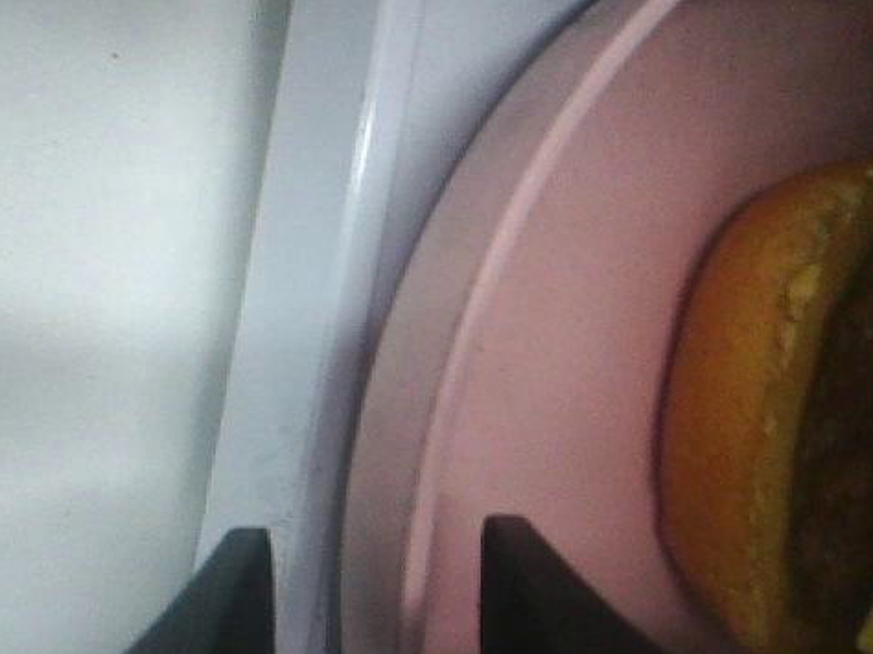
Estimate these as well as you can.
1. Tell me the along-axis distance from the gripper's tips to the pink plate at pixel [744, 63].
7.7 cm.
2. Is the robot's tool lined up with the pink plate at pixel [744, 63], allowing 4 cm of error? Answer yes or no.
No.
